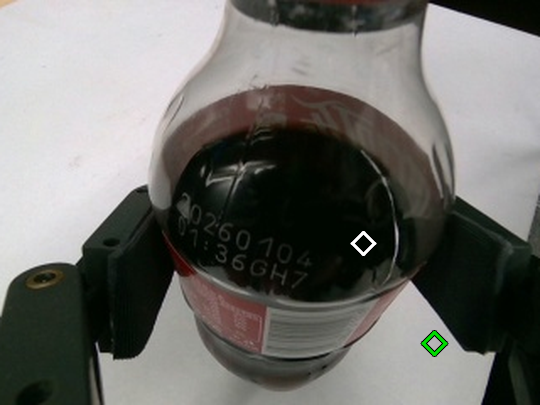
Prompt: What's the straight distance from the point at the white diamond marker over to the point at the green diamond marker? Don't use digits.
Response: Sixteen centimetres

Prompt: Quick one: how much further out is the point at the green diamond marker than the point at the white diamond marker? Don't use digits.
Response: Thirteen centimetres

